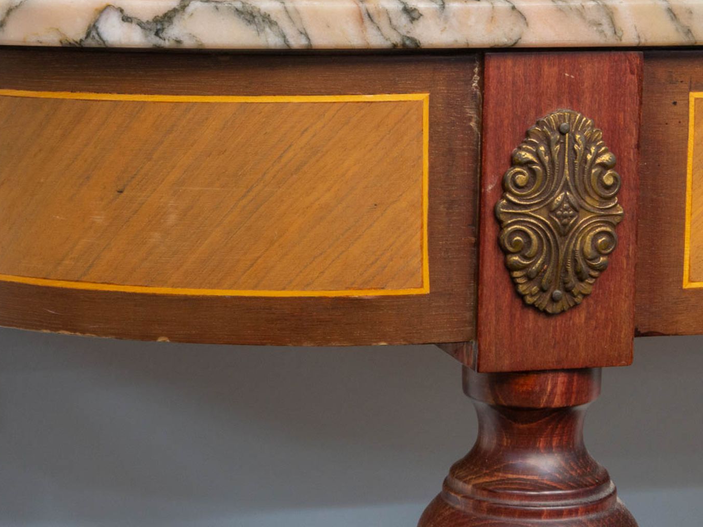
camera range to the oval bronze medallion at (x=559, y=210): 72 cm
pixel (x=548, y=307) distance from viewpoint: 74 cm
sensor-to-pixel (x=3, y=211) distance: 76 cm
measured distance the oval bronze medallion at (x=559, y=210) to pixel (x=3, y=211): 22 cm
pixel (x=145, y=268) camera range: 74 cm
